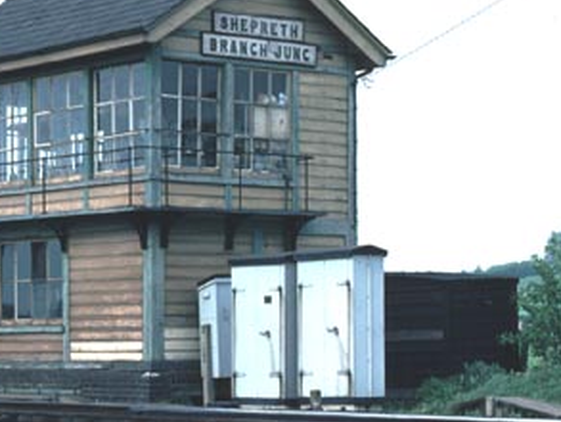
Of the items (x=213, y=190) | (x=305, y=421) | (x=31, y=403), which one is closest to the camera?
(x=305, y=421)

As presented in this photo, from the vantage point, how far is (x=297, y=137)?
2717cm

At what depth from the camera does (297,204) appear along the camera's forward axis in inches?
1065

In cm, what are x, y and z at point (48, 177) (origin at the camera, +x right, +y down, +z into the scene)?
(-373, -54, 2768)

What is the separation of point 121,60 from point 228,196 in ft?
8.66

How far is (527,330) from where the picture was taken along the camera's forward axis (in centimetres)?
2609

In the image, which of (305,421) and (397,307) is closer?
(305,421)

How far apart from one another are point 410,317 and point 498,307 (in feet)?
6.39

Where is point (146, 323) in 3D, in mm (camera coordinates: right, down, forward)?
(-2002, 1682, 25528)

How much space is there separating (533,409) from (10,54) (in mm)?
12329

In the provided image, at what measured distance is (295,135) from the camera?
27.1m

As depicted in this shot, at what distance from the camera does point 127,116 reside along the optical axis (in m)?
26.1

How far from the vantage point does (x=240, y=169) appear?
26291mm

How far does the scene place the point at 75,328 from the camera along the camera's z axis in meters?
27.0

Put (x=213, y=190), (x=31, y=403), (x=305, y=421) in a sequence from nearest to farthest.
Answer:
(x=305, y=421)
(x=31, y=403)
(x=213, y=190)

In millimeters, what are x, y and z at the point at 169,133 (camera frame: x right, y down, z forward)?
(-1667, -1170, 25689)

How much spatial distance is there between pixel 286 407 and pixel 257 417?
18.1 feet

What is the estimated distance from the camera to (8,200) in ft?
93.1

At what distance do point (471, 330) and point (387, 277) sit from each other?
1.83 m

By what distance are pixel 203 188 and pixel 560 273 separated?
5.78m

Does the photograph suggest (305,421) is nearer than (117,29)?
Yes

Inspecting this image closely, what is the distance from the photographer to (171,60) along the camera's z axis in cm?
2581
